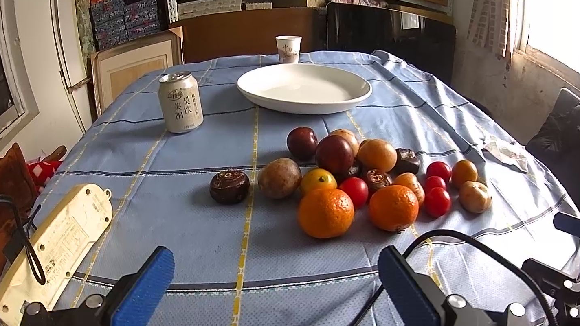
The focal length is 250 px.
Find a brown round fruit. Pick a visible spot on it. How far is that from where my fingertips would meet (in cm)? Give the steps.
Where the fingertips would meet: pixel (275, 245), depth ≈ 13.1 cm
Brown round fruit: pixel (280, 178), depth ≈ 24.0 cm
Forward = object depth − fingertip depth = 24.0 − 13.1 = 10.9 cm
Right of the fingertips ≈ 0.5 cm
Down from the fingertips ≈ -3.6 cm
Straight-line distance = √(forward² + right² + down²) = √(10.9² + 0.5² + (-3.6)²) = 11.5 cm
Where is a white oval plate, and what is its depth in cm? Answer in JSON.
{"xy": [291, 88], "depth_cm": 50.2}
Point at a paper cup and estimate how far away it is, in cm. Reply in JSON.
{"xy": [286, 44], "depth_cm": 62.3}
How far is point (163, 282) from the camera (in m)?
0.09
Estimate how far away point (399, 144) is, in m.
0.34
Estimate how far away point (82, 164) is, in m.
0.33
